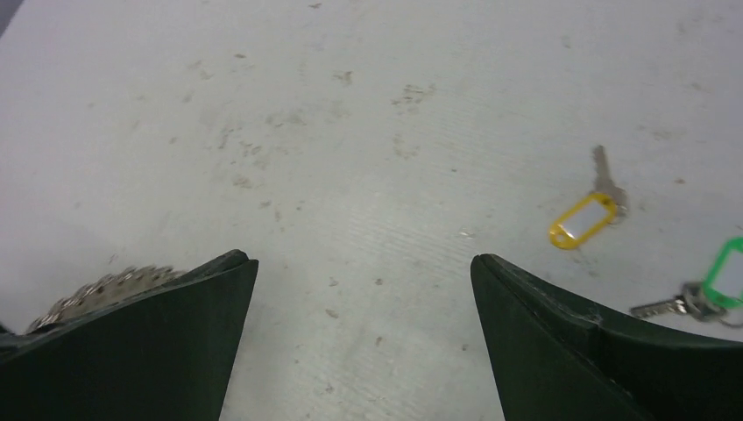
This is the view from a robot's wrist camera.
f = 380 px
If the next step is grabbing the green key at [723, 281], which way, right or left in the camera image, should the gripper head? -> Right.
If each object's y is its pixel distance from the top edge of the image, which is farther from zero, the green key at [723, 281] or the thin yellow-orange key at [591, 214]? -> The green key.
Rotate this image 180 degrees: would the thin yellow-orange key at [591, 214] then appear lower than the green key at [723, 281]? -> Yes.
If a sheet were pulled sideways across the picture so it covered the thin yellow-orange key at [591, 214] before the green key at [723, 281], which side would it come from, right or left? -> Left.
